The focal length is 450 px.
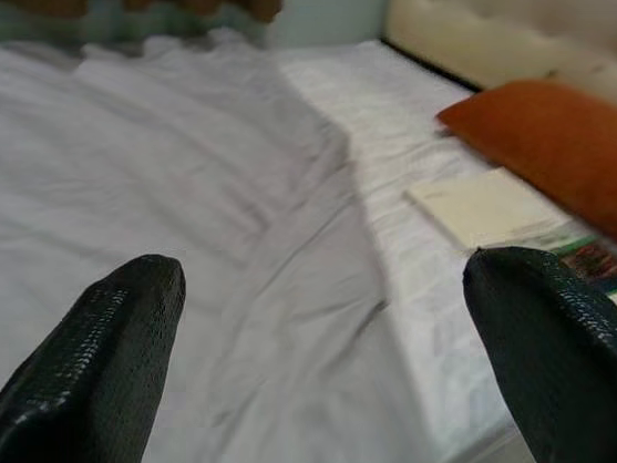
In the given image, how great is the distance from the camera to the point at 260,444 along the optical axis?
30.4cm

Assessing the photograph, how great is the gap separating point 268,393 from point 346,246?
0.615ft

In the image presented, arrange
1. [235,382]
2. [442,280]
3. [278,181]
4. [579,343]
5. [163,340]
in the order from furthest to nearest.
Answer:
[278,181]
[442,280]
[235,382]
[163,340]
[579,343]

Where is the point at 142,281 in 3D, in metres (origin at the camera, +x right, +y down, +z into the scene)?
(-0.031, 0.009, 0.081)

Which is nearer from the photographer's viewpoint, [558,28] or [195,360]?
[195,360]

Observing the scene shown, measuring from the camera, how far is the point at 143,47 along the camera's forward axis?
0.920 meters

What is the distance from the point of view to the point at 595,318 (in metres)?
0.067

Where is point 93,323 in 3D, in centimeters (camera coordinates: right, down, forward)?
(-3.3, 1.4, 6.7)

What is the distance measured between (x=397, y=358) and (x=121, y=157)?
463 millimetres

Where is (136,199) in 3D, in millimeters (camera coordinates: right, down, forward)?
(-217, -40, 555)

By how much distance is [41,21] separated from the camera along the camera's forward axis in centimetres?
84.8

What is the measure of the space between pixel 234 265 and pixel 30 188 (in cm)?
28.9

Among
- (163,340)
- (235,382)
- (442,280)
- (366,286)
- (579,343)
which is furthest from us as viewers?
(442,280)

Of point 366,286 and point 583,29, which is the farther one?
point 583,29

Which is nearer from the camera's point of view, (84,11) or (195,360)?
(195,360)

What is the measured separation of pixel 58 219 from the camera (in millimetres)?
510

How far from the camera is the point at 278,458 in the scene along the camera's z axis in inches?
11.77

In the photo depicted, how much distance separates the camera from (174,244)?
50.0 cm

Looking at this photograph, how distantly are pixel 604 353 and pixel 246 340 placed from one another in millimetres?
326

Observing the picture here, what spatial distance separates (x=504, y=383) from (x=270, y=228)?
44.4 cm

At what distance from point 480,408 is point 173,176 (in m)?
0.460

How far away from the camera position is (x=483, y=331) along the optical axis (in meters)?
0.097

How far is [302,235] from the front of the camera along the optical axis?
0.480 meters
